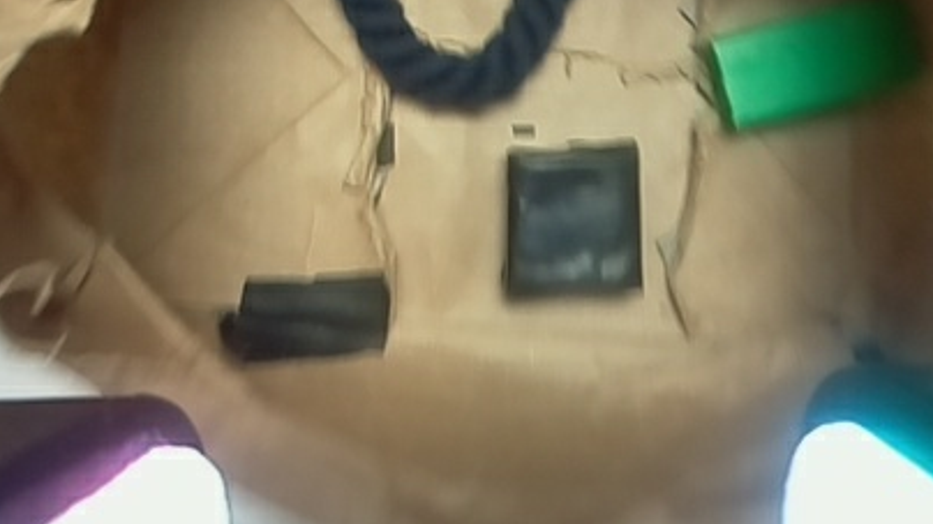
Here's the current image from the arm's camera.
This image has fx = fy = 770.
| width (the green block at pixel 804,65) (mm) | 30 |
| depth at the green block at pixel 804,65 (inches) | 9 |
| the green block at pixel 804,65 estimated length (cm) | 6 |
